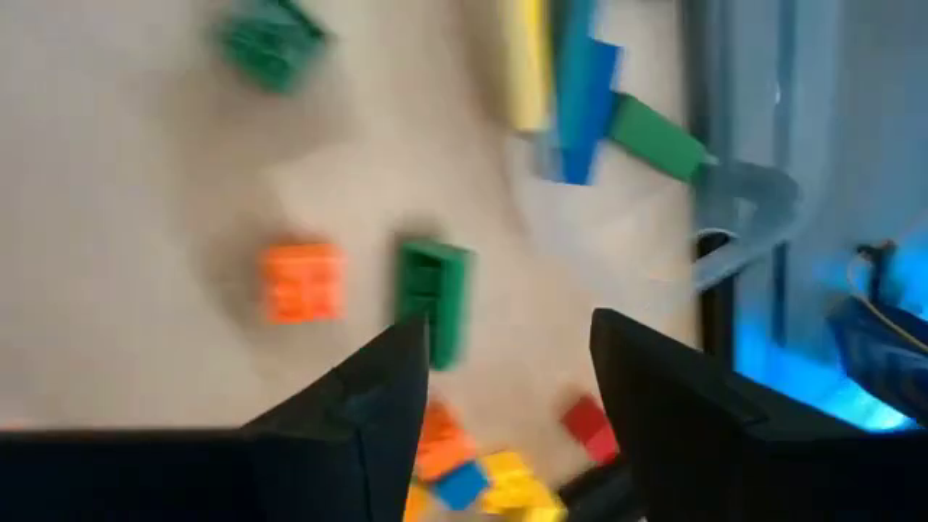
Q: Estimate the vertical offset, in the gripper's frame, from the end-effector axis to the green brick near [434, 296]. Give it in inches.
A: 1.8 down
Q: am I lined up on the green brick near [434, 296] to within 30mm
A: No
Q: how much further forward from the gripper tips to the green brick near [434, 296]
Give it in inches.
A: 4.7
